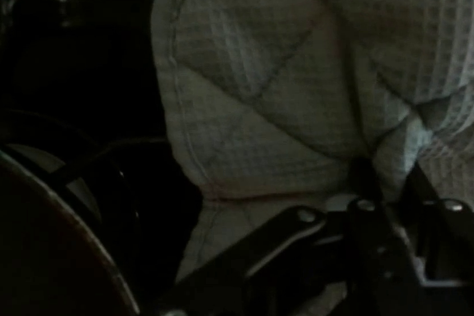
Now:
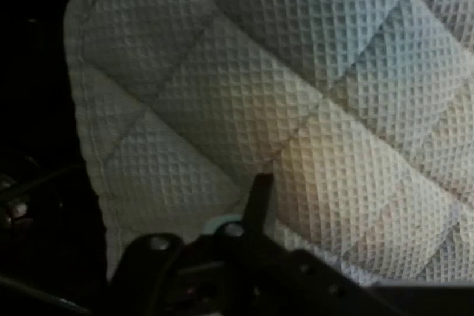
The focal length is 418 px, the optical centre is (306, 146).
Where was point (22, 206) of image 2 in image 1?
out of view
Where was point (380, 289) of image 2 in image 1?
on the gripper
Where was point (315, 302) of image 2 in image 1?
on the gripper
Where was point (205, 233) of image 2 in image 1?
on the gripper
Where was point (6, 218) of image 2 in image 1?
out of view
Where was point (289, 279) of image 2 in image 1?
on the gripper
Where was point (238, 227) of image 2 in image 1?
on the gripper
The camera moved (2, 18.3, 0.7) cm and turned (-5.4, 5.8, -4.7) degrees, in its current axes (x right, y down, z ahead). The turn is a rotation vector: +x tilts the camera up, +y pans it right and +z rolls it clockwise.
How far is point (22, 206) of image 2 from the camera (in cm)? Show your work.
In image 1: out of view, so can't triangulate
Depth ≈ 27.6 cm
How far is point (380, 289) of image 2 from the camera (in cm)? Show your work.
In image 1: it moves with the camera, so can't triangulate
Depth ≈ 9.5 cm
